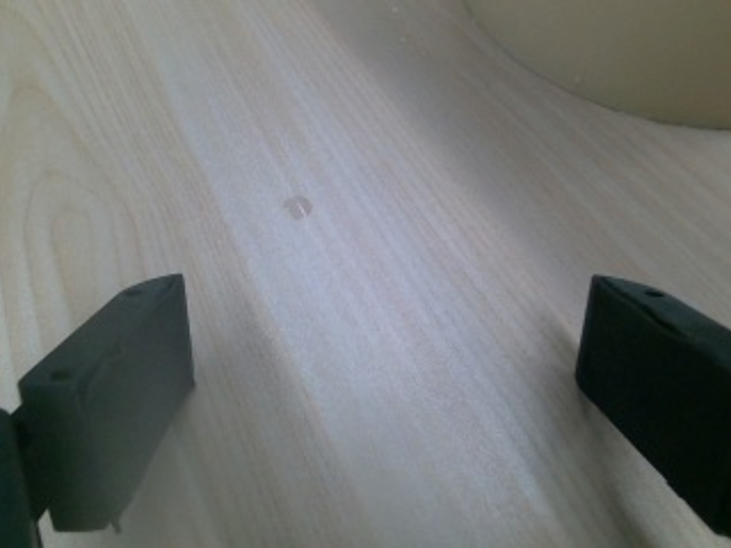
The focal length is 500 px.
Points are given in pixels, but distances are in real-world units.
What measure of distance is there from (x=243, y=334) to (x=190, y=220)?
0.034 metres

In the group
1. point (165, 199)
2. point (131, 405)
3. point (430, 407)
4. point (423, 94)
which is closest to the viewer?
point (131, 405)

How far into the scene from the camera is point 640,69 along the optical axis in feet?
0.429

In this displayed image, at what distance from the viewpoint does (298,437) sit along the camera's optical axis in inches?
3.82

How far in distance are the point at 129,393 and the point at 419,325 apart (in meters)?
0.062

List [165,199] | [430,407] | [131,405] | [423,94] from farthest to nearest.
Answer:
[423,94], [165,199], [430,407], [131,405]

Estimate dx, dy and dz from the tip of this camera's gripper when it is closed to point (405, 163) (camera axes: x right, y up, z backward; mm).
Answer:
(8, 35, -19)

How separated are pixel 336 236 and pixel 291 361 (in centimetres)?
3.3

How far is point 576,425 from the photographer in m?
0.100

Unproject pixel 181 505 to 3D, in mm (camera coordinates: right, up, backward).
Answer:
(-34, -43, -90)

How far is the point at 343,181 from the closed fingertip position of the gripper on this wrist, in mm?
35

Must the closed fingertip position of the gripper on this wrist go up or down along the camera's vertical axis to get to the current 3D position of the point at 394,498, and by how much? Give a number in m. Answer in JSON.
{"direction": "down", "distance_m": 0.035}

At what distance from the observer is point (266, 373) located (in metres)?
0.103

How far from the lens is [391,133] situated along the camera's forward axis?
5.36 inches

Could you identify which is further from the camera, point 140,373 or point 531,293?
point 531,293

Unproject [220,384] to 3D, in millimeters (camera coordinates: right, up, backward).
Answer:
(-30, -23, -101)

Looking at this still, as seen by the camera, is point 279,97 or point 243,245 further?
point 279,97

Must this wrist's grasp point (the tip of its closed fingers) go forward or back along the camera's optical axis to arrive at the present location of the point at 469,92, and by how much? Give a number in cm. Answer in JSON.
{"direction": "forward", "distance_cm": 3.2}

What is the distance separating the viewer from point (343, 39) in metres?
0.155

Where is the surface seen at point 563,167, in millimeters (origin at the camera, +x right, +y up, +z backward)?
(51, 28, -132)

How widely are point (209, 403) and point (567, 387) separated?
7.3 cm

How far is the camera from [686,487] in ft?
0.222

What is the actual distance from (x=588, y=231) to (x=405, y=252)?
0.045 m

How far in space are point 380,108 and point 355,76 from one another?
1.5 cm

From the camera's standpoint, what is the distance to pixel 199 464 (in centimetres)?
9.4

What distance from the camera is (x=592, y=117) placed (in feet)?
0.464
